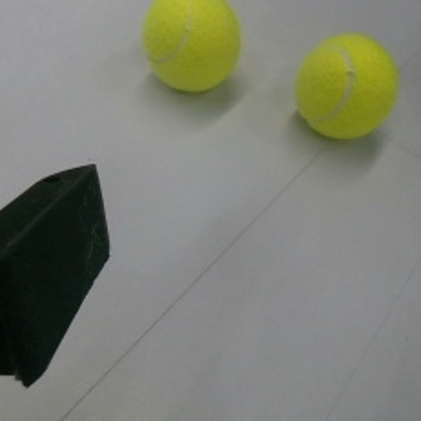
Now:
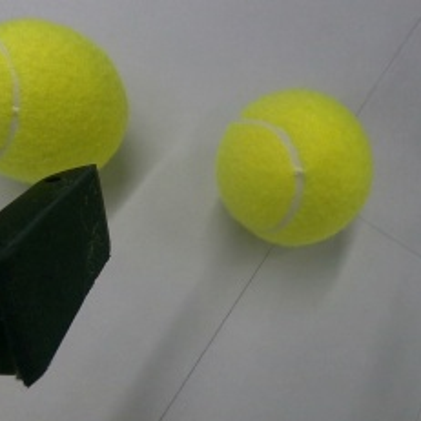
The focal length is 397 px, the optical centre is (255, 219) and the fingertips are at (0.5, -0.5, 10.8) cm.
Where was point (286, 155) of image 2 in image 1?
[342, 62]
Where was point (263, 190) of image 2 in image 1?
[326, 83]
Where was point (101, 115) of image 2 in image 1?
[228, 41]
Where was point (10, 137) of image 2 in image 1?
[180, 44]
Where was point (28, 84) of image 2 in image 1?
[196, 14]
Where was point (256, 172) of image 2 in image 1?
[322, 73]
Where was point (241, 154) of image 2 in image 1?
[314, 64]
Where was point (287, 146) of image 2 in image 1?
[343, 57]
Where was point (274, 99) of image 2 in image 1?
[336, 36]
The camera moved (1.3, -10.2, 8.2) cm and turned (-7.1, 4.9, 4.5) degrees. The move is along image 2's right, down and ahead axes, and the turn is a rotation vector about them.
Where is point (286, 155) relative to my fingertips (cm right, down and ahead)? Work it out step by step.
In image 1: (342, 62)
Lens distortion: small
Without the rotation = (342, 62) rotated by (7.1, -4.9, -4.5) degrees = (296, -1)
Disparity in y = -1 - 155 = -156 px
Pixels from centre = -1 - 219 = -220 px
Depth = (focal length · move down - pixels from centre · move ahead) / disparity = (397 · (-10.2) - (-220) · 8.2) / (-156) = (-4049.4 - (-1804)) / (-156) = -2245.4 / (-156) = 14.4 cm
Right of the camera = (x - centre x) · depth / focal length = (286 - 255) · 14.4 / 397 = 1.1 cm
Down from the camera = (y - centre y) · depth / focal length = (155 - 219) · 14.4 / 397 = -2.3 cm
Offset = (right, down, depth) - fingertips = (1.1, -2.3, 14.4) - (0.5, -0.5, 10.8) = (0.6, -1.8, 3.6) cm
Between the fingers? no
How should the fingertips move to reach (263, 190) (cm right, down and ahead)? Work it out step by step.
In image 1: (326, 83)
Lens distortion: small
Without the rotation = (326, 83) rotated by (7.1, -4.9, -4.5) degrees = (281, 23)
Disparity in y = 23 - 190 = -167 px
Pixels from centre = 23 - 219 = -196 px
Depth = (focal length · move down - pixels from centre · move ahead) / disparity = (397 · (-10.2) - (-196) · 8.2) / (-167) = (-4049.4 - (-1607.2)) / (-167) = -2442.2 / (-167) = 14.6 cm
Right of the camera = (x - centre x) · depth / focal length = (263 - 255) · 14.6 / 397 = 0.3 cm
Down from the camera = (y - centre y) · depth / focal length = (190 - 219) · 14.6 / 397 = -1.1 cm
Offset = (right, down, depth) - fingertips = (0.3, -1.1, 14.6) - (0.5, -0.5, 10.8) = (-0.2, -0.6, 3.8) cm
Between the fingers? no
